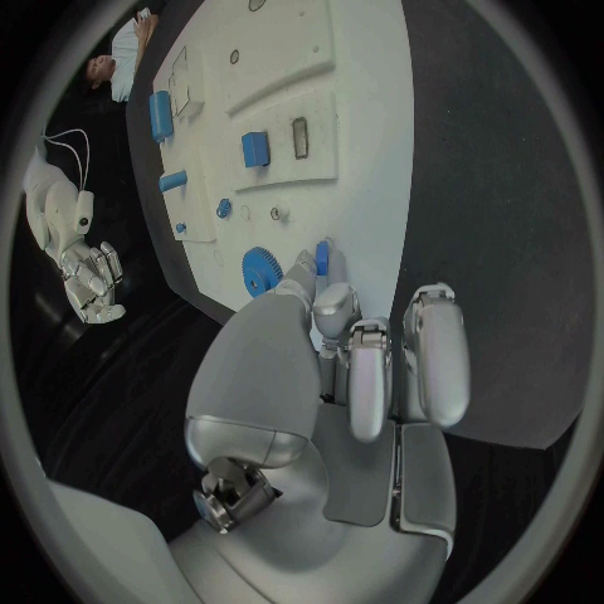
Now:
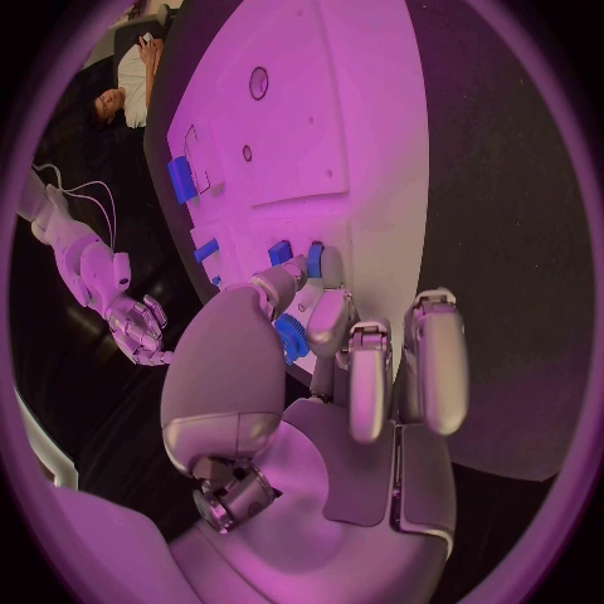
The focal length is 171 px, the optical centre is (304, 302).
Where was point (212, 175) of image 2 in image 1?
[193, 91]
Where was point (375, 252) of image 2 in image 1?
[366, 122]
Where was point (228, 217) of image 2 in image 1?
[202, 140]
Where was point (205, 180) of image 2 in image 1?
[185, 97]
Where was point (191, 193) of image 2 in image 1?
[167, 128]
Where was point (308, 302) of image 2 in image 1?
[284, 207]
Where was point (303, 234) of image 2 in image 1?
[284, 116]
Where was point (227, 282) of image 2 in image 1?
[191, 227]
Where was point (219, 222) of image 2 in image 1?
[191, 148]
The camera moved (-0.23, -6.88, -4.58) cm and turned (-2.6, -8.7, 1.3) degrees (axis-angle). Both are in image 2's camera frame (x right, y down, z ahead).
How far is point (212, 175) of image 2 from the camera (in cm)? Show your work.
In image 1: (193, 91)
Lens distortion: too large to triangulate
Estimated depth ≈ 16.0 cm
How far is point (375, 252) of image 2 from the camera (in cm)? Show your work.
In image 1: (366, 122)
Lens distortion: too large to triangulate
Estimated depth ≈ 11.7 cm
